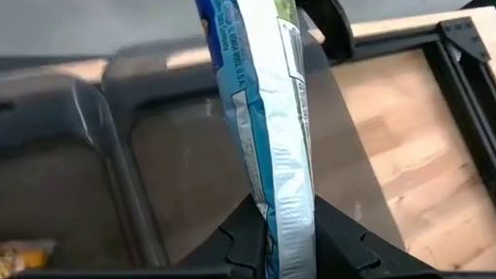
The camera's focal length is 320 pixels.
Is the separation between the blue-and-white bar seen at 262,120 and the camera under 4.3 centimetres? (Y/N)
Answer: N
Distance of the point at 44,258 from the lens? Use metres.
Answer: Maybe 0.186 metres.
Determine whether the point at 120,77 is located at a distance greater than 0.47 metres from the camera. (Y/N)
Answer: N
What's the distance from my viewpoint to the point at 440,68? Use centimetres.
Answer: Approximately 36.0 centimetres.
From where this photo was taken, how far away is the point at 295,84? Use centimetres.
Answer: Somewhere near 8.3 centimetres.
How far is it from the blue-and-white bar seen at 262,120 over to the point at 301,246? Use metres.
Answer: That's roughly 0.033 metres.
